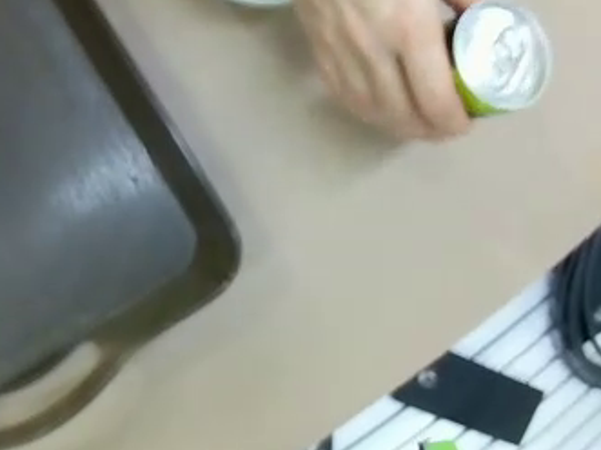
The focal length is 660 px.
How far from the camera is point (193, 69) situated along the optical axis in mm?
370

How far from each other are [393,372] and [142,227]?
181mm

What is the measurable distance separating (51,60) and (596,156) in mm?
371

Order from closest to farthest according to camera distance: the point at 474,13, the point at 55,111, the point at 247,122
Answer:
the point at 474,13
the point at 55,111
the point at 247,122

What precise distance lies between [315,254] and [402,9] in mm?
164

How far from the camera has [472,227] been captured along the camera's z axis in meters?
0.42

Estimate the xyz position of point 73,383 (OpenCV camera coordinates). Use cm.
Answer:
(-12.8, 9.2, 35.4)

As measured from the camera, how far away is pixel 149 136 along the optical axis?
0.36 meters

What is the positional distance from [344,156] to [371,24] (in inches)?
4.69

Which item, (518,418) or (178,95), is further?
(518,418)

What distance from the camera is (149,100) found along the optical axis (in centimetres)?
33.6

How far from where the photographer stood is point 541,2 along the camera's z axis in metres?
0.43

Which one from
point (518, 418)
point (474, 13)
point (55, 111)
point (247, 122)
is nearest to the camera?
point (474, 13)

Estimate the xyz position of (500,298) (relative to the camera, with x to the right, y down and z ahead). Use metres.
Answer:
(0.135, 0.049, 0.429)

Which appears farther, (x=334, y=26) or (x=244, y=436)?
(x=244, y=436)

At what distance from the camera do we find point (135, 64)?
0.33 meters

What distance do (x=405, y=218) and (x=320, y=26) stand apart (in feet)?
0.49

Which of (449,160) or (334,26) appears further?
(449,160)

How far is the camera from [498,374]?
583 millimetres

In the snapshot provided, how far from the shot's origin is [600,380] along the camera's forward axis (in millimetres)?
618

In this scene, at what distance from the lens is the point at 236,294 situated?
38.3 centimetres

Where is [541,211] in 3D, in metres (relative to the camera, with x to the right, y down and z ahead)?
(0.167, -0.009, 0.434)

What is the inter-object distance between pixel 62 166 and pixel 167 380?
0.456ft
